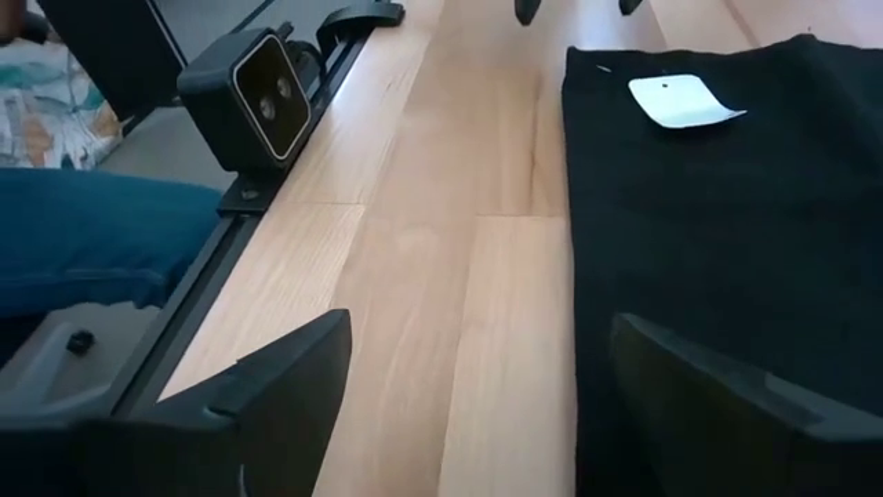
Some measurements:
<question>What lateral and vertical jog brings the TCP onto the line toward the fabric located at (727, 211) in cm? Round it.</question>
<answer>right by 9 cm, then up by 1 cm</answer>
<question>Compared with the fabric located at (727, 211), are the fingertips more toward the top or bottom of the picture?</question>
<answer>bottom</answer>
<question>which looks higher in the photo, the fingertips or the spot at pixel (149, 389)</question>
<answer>the fingertips</answer>
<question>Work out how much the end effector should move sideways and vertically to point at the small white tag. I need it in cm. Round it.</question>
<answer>right by 10 cm, then up by 5 cm</answer>
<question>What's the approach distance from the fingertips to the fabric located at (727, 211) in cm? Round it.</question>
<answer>about 6 cm</answer>
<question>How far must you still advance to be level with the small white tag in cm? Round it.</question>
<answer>about 12 cm</answer>
